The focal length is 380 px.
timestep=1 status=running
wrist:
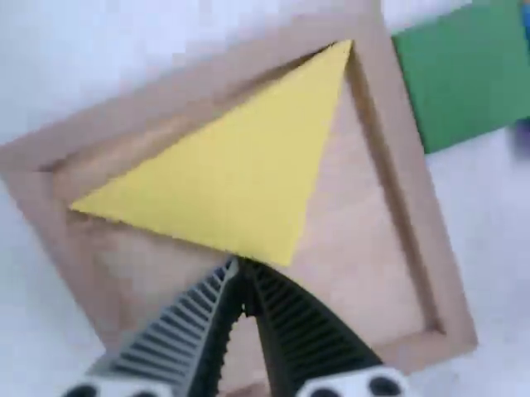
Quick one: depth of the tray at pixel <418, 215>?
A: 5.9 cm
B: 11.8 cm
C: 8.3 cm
B
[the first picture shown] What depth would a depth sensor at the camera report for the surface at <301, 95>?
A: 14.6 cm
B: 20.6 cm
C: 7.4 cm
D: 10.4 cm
D
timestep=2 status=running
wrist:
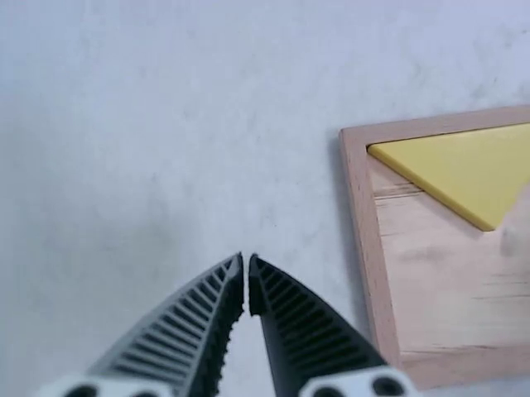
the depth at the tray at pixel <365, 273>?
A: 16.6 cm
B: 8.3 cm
A
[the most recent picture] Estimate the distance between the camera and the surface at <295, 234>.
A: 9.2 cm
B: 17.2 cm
B
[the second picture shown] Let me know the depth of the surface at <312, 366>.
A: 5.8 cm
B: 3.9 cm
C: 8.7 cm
C
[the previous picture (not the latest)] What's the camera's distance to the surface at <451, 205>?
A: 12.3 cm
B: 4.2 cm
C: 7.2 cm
A
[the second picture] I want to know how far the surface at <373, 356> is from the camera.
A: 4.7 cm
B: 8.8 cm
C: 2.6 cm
B
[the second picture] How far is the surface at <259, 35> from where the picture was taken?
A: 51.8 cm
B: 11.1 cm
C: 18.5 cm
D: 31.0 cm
C
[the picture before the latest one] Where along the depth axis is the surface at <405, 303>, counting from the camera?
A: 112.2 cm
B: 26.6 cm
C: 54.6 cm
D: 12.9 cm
D
